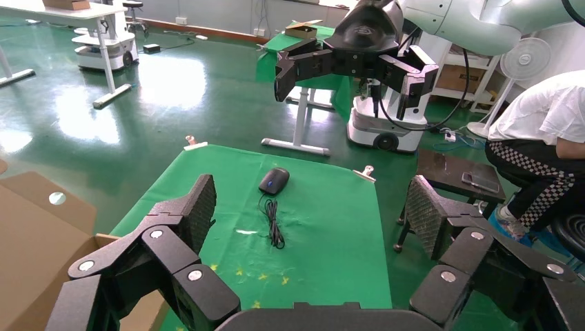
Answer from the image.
Looking at the mouse, how wide is it? Answer in cm.
It measures about 6.3 cm.

Work out how far the mouse is from the camera's viewpoint. Answer in cm.
I'd estimate 81.0 cm.

